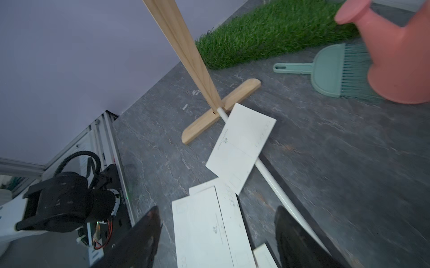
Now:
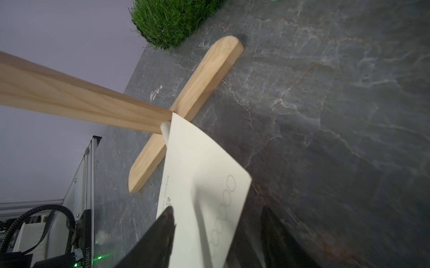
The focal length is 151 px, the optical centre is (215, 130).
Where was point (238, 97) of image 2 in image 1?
[258, 103]
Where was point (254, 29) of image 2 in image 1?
[265, 79]
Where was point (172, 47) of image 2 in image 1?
[213, 69]
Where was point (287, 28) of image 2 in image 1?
[279, 84]
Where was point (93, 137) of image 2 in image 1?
[105, 111]
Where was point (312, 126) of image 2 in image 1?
[284, 116]
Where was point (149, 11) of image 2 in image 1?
[213, 50]
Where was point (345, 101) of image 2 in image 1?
[293, 110]
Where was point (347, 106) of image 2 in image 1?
[294, 112]
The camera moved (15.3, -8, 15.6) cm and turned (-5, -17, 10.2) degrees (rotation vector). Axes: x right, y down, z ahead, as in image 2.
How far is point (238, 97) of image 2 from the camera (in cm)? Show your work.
Match in image 1: (258, 103)
Lens distortion: small
Corrected for the turn = (258, 103) rotated by (5, 17, -10.2) degrees = (306, 71)
Shift in x = 306 − 238 = 68 px
Pixels from centre = 306 − 215 = 91 px
Depth = (focal length × move right − pixels from centre × move ahead) ÷ shift = (151 × 15.3 − 91 × 15.6) ÷ 68 = (2310.3 − 1419.6) ÷ 68 = 890.7 ÷ 68 = 13.1 cm
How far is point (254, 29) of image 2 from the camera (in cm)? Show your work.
Match in image 1: (265, 79)
Lens distortion: small, but non-square pixels can throw off triangulation
Depth by eye ≈ 13.8 cm
